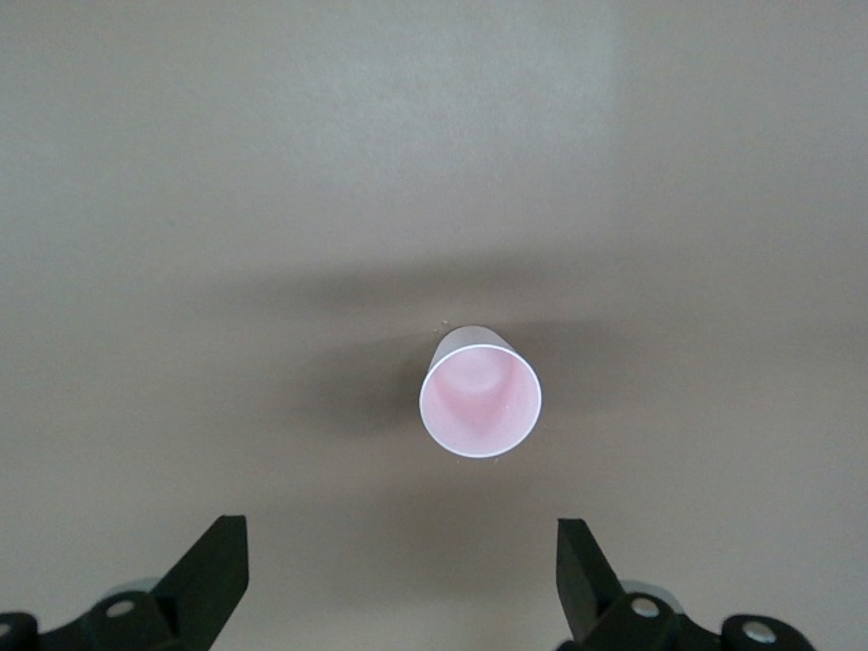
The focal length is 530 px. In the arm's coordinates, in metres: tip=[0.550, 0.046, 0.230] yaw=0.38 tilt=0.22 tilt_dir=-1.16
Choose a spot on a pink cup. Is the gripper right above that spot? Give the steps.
Pink cup: at (482, 393)
Where the gripper would land: (421, 318)
Error right in the image ~ 0.045 m
Error up in the image ~ -0.062 m
Image right, in the arm's axes = (cos(yaw), sin(yaw)) = (cos(0.38), sin(0.38)) = (0.929, 0.371)
Image up, in the arm's axes = (-sin(yaw), cos(yaw)) = (-0.371, 0.929)
Move = error right * image right + error up * image up = 0.045 * (0.929, 0.371) + (-0.062) * (-0.371, 0.929) = (0.065, -0.041) m
Target = tip + move = (0.550, 0.046) + (0.065, -0.041) = (0.615, 0.005) m
Distance to move = sqrt(0.065**2 + (-0.041)**2) = 0.077 m
Lined up (within 0.02 m)? 0.077 >= 0.02, so no
